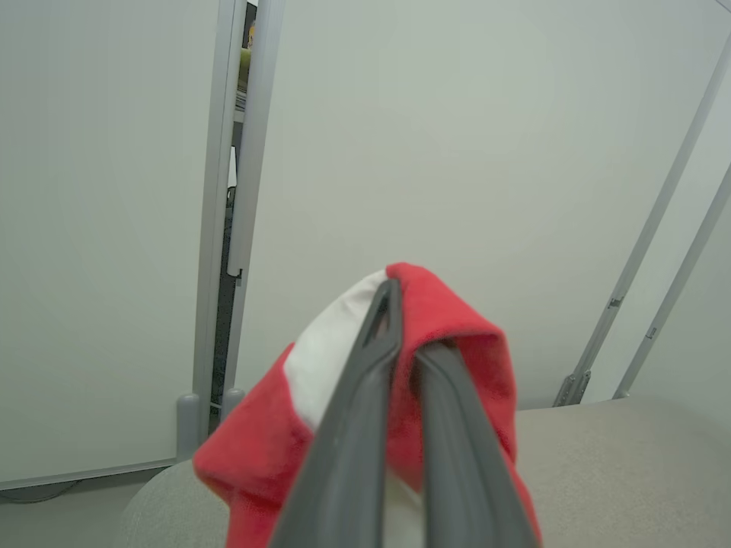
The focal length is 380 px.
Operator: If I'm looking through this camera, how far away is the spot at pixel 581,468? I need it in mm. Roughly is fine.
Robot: 531
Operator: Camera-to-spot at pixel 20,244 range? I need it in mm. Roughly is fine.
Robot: 539
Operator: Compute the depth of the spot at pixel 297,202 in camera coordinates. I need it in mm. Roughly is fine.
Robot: 641
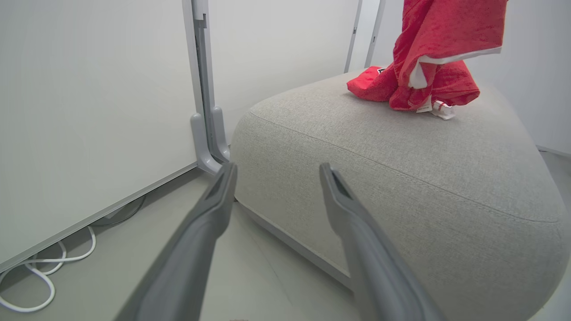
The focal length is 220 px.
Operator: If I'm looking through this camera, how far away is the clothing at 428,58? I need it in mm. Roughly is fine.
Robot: 302
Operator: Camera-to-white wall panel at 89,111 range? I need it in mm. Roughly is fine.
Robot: 429
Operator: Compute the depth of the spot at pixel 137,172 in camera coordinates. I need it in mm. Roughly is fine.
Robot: 559
